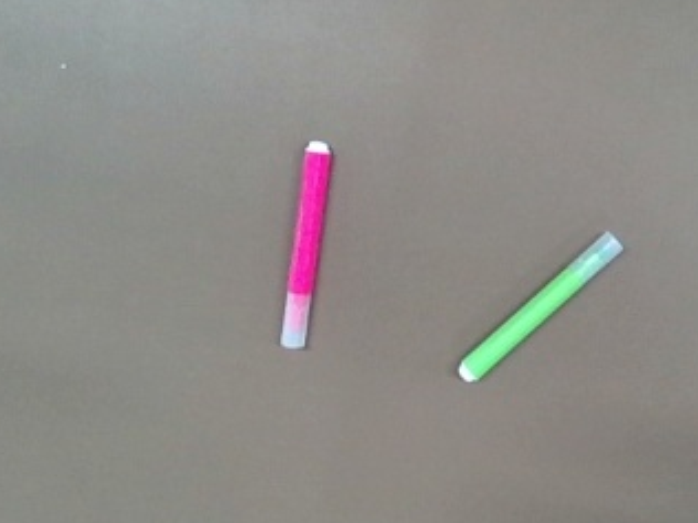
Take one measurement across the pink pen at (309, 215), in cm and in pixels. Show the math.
Actual span: about 13.5 cm
Edges: (292, 348), (320, 142)
Apparent span = sqrt((320 - 292)^2 + (348 - 142)^2) = 208 px
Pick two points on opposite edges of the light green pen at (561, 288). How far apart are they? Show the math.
Actual span: about 13.4 cm
Edges: (462, 378), (616, 239)
Apparent span = sqrt((616 - 462)^2 + (378 - 239)^2) = 207 px
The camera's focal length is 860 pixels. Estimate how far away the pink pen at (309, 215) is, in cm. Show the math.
Depth = focal length * actual span / apparent span = 860 * 13.5 / 208 = 55.8 cm
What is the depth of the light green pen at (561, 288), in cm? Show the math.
Depth = focal length * actual span / apparent span = 860 * 13.4 / 207 = 55.7 cm
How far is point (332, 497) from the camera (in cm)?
57.5
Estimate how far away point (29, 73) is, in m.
0.543
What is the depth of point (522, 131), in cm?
54.5
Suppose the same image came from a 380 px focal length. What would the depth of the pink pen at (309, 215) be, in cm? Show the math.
Depth = focal length * actual span / apparent span = 380 * 13.5 / 208 = 24.7 cm
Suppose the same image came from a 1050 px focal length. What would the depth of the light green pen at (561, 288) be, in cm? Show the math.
Depth = focal length * actual span / apparent span = 1050 * 13.4 / 207 = 68.0 cm
